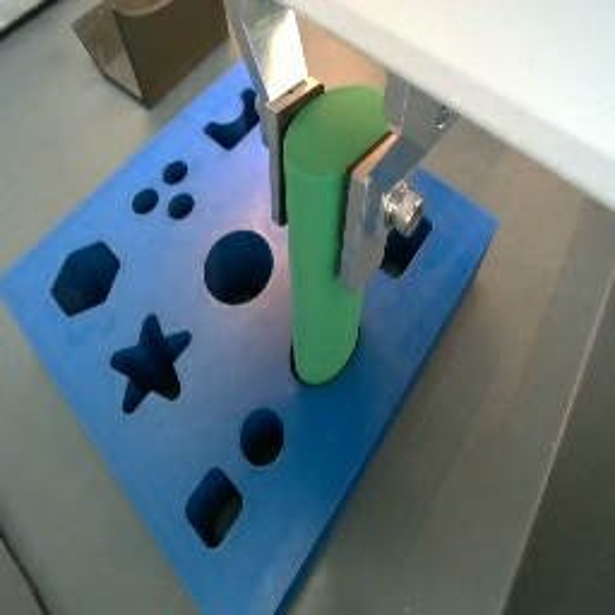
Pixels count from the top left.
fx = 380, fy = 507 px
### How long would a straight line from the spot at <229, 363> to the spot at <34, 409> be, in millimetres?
Somewhere around 153 mm.

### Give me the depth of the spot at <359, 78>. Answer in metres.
Around 0.378 m.

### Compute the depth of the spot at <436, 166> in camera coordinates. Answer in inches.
The depth is 12.7 in.

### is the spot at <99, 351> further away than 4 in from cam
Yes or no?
yes

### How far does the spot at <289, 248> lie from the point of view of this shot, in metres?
0.153 m from the camera.

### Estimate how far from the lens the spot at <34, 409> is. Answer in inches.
9.9 in from the camera.

